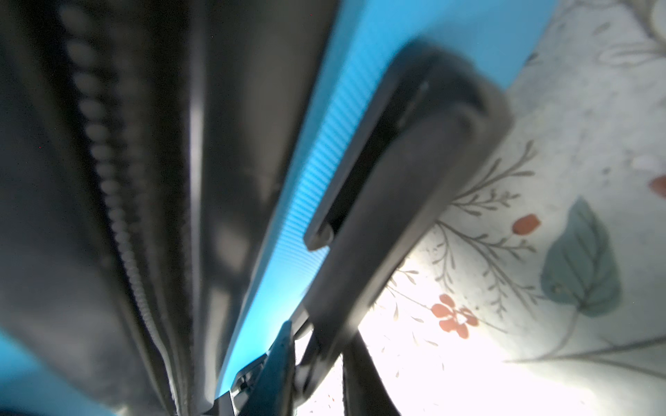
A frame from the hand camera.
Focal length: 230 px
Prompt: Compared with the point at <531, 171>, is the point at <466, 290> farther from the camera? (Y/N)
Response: Y

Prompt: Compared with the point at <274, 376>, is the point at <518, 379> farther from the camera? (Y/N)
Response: Y

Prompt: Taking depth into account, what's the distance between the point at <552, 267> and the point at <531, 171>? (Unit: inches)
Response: 1.2

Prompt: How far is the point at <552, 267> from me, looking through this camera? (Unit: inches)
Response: 3.0

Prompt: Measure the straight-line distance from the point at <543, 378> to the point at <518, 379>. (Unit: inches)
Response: 0.3

